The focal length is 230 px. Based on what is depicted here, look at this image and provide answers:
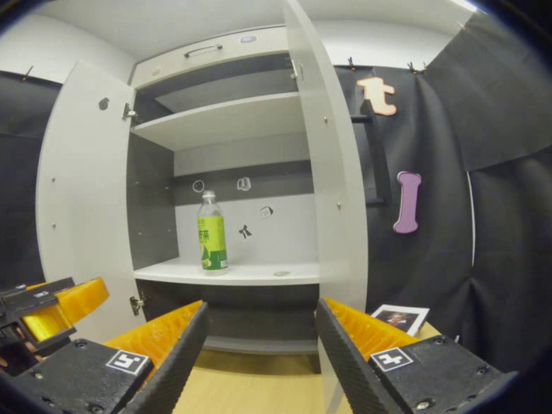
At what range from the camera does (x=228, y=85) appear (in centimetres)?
58.2

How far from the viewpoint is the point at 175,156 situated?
75.9 cm

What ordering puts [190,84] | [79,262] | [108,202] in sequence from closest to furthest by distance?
[79,262] → [108,202] → [190,84]

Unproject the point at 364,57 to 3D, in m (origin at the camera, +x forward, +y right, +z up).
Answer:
(0.945, 0.524, 0.955)

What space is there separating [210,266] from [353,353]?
470mm

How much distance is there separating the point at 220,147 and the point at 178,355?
74.9 cm

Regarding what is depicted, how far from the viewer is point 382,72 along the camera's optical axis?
899 mm

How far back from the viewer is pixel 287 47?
1.409ft

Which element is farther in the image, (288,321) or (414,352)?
(288,321)

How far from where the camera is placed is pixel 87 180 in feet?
1.160

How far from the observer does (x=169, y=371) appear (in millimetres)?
62

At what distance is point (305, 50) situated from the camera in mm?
234

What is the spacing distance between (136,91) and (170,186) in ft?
1.272

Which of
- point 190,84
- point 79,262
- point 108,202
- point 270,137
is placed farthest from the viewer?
point 270,137

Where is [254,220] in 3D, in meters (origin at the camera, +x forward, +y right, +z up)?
(0.724, -0.068, -0.050)

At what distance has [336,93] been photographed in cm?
18.3

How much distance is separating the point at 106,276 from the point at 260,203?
0.509 meters

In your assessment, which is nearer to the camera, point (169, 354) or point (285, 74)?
point (169, 354)

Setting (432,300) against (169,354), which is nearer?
(169,354)

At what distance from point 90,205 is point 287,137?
609mm

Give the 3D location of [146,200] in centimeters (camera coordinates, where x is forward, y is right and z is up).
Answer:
(58.2, -37.5, 2.3)

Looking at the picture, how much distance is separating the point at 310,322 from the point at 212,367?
0.325m

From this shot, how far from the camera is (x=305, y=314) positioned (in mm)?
651
